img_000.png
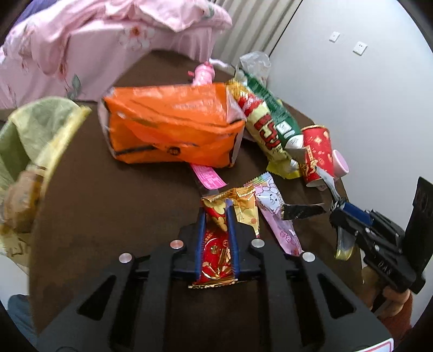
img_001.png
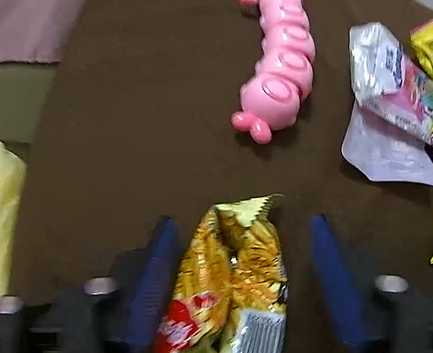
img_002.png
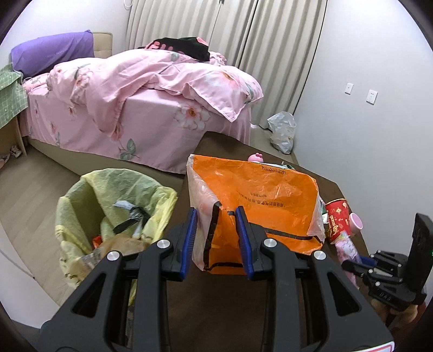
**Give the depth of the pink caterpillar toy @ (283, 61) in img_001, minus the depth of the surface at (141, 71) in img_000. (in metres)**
-0.06 m

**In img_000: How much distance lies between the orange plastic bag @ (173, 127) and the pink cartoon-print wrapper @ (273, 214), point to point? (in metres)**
approximately 0.13 m

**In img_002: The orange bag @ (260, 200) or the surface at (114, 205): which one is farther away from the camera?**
the surface at (114, 205)

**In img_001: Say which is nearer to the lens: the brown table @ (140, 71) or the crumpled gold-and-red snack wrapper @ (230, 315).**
the crumpled gold-and-red snack wrapper

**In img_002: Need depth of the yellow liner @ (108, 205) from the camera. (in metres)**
approximately 0.27 m

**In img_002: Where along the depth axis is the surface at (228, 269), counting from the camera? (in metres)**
approximately 0.11 m

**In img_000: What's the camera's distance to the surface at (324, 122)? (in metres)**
approximately 0.77 m

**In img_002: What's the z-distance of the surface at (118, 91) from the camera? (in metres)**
approximately 0.43 m

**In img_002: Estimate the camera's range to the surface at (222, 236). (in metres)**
approximately 0.11 m

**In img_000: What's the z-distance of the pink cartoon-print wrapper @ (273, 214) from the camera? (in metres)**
approximately 0.17 m

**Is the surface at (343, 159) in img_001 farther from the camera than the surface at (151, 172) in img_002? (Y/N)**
N

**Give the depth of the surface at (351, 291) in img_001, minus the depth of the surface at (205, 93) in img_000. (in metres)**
-0.11 m

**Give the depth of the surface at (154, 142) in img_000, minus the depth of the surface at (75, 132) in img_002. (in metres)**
-0.44 m

